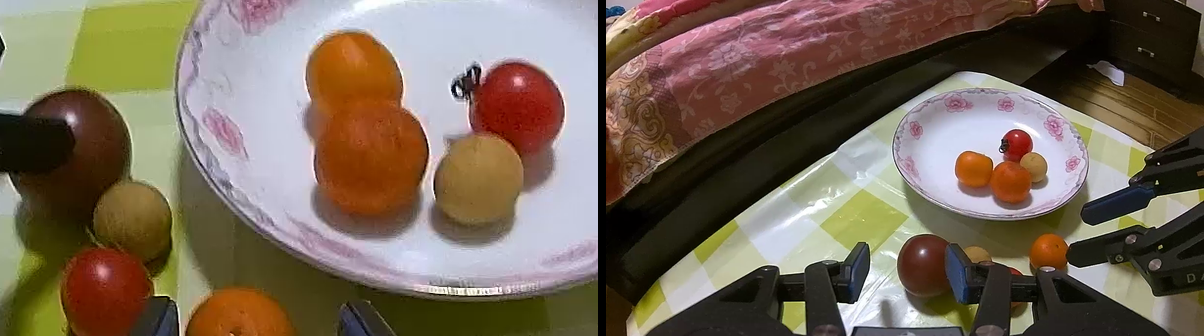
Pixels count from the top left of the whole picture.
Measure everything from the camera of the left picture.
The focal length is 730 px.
(1) how far away is the small red tomato near (106, 293) from the camera in this shot
[cm] Format: JSON
Solution: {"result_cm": 19.9}
(2) how far away is the dark plum near (84, 151) from the camera in this shot
[cm] Format: JSON
Solution: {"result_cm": 22.3}
(3) how far away is the tan longan near (478, 180) from the camera in this shot
[cm] Format: JSON
Solution: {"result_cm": 20.2}
(4) For a two-finger grasp, how wide is the tan longan near (478, 180), in cm? Format: JSON
Solution: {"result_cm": 2.6}
(5) What's the distance between the tan longan near (478, 180) and the small red tomato near (106, 293), in cm? Format: JSON
Solution: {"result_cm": 11.1}
